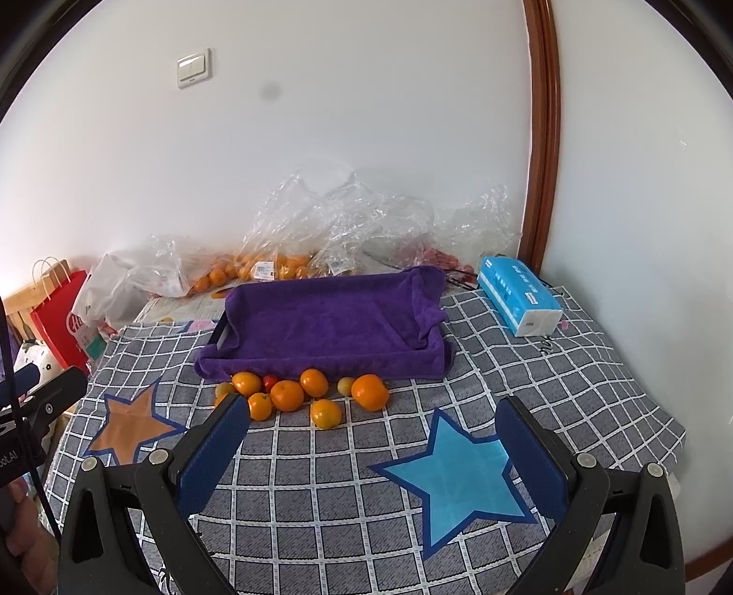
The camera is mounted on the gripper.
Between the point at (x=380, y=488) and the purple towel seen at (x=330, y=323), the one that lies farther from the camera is the purple towel seen at (x=330, y=323).
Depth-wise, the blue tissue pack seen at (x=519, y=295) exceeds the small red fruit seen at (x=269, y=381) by 5.9 cm.
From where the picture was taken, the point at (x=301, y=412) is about 31.4 cm away.
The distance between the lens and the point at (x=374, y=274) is 51.3 cm.
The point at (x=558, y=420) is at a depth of 26.4 cm.
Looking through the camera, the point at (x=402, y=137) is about 54.6 cm away.
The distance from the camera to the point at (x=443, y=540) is 18.1 cm.
